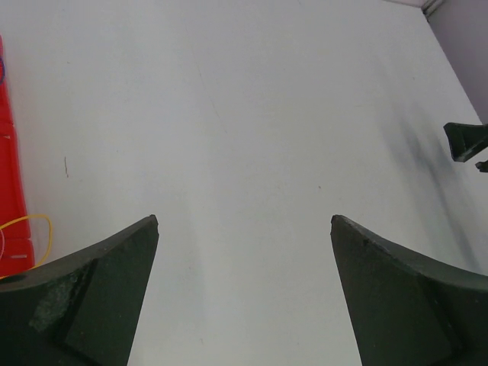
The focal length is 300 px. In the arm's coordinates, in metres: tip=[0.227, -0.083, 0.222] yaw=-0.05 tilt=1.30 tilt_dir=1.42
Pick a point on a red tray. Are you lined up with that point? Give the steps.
Red tray: pixel (11, 191)
Where the gripper would land, going straight down: (179, 270)
Error right in the image ≈ -0.164 m
Error up in the image ≈ 0.060 m
Image right, in the arm's axes = (cos(yaw), sin(yaw)) = (cos(-0.05), sin(-0.05)) = (0.999, -0.050)
Image up, in the arm's axes = (-sin(yaw), cos(yaw)) = (0.050, 0.999)
Move = error right × image right + error up × image up = -0.164 × (0.999, -0.050) + 0.060 × (0.050, 0.999) = (-0.161, 0.068) m
Target = tip + move = (0.227, -0.083) + (-0.161, 0.068) = (0.066, -0.015) m
Length of the move = √((-0.161)² + 0.068²) = 0.175 m
Lined up (within 0.02 m)? 0.175 ≥ 0.02, so no
